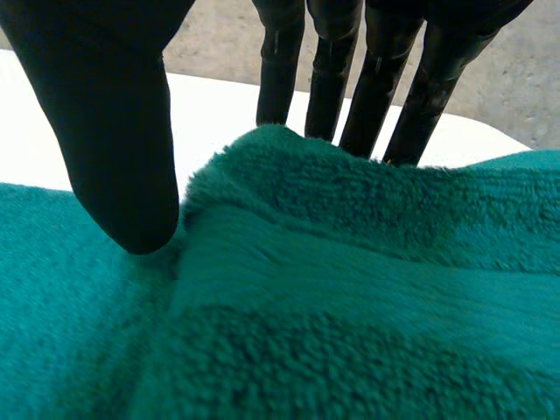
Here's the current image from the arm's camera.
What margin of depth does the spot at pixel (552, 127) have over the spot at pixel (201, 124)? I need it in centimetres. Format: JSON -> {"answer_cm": 17.8}
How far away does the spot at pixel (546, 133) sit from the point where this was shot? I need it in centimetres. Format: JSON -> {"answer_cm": 51.5}
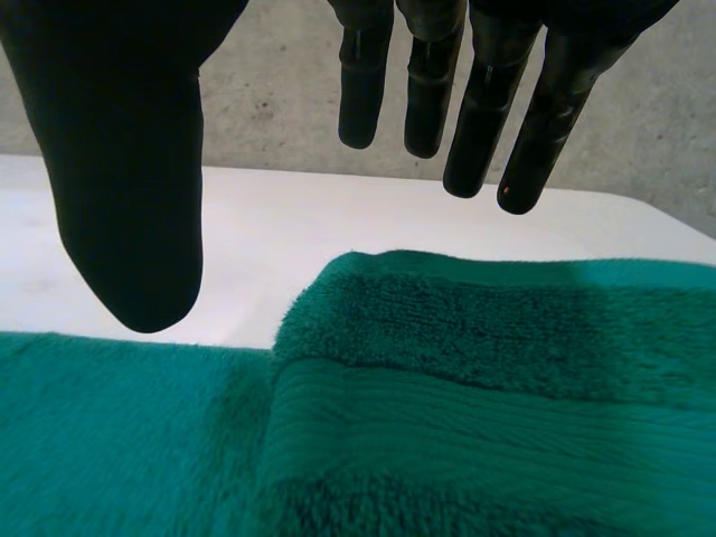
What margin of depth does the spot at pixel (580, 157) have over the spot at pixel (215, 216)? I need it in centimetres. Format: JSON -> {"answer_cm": 11.7}
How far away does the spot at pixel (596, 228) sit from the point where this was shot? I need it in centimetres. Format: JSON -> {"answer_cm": 38.8}
